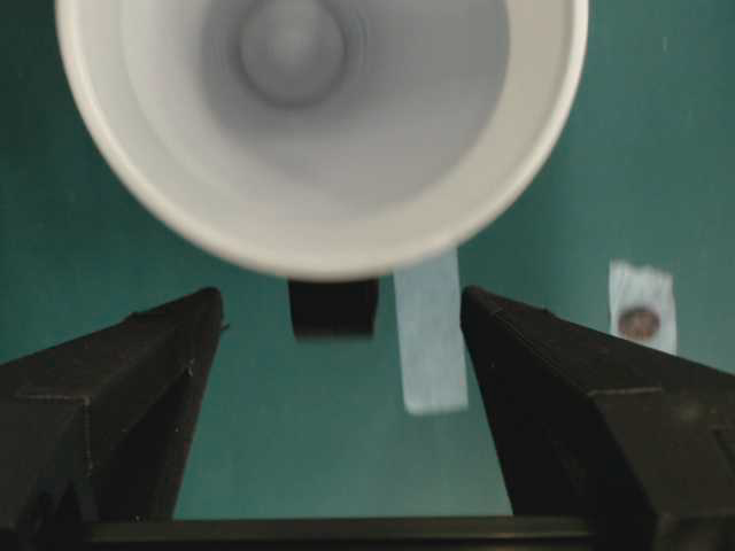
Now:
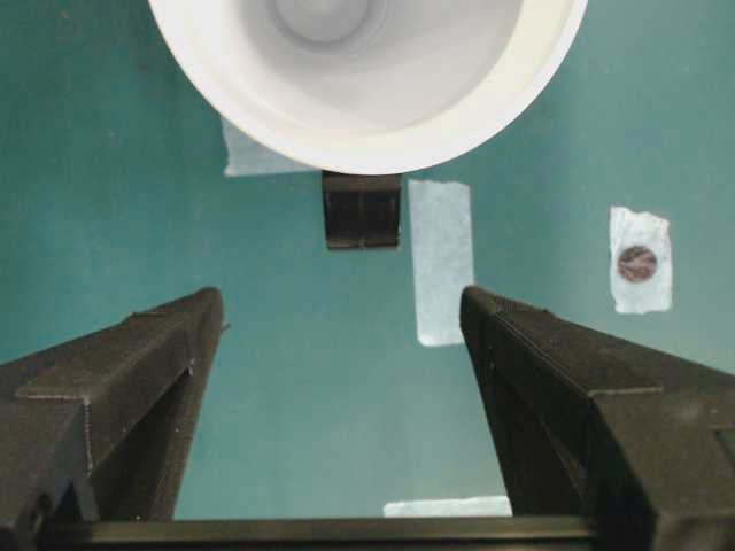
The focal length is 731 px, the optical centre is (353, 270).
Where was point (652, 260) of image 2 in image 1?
[655, 320]
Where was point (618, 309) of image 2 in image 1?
hidden
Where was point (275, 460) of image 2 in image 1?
hidden
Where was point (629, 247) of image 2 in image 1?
[630, 307]
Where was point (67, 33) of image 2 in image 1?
[22, 90]
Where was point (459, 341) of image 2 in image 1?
[450, 408]
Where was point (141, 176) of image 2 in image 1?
[106, 239]
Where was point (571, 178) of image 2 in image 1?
[566, 234]
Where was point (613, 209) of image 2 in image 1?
[612, 266]
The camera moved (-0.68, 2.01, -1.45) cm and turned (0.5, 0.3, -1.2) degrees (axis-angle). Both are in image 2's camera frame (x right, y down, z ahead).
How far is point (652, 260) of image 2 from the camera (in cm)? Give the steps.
Match in image 1: (655, 320)
Lens distortion: small
Without the rotation = (655, 320) rotated by (-0.5, -0.3, 1.2) degrees = (650, 333)
Shift in y = 333 − 260 = 73 px
Pixels from centre = 333 − 270 = 63 px
Depth = (focal length × move down − pixels from centre × move ahead) ÷ shift = (731 × 2.01 − 63 × (-1.45)) ÷ 73 = (1469.31 − (-91.35)) ÷ 73 = 1560.66 ÷ 73 = 21.4 cm
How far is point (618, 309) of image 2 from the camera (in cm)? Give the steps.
Match in image 1: hidden, so can't triangulate
Depth ≈ 21.8 cm
